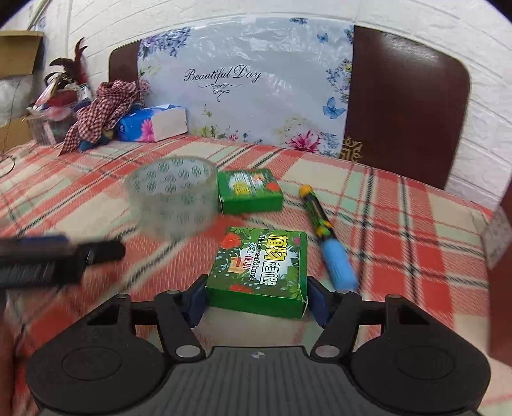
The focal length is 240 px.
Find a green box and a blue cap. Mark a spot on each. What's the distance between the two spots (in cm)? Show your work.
Green box: at (261, 269), depth: about 13.0 cm
Blue cap: at (339, 265), depth: about 16.3 cm
Offset across the image: about 5.7 cm
Depth offset = 16.3 - 13.0 = 3.3 cm
Distance = sqrt(offset across the image^2 + depth offset^2) = sqrt(5.7^2 + 3.3^2) = 6.6 cm
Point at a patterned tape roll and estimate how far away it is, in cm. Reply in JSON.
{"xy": [173, 195], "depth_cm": 17.1}
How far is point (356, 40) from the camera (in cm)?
26.4
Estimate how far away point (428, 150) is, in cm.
30.4
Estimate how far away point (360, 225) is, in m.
0.222
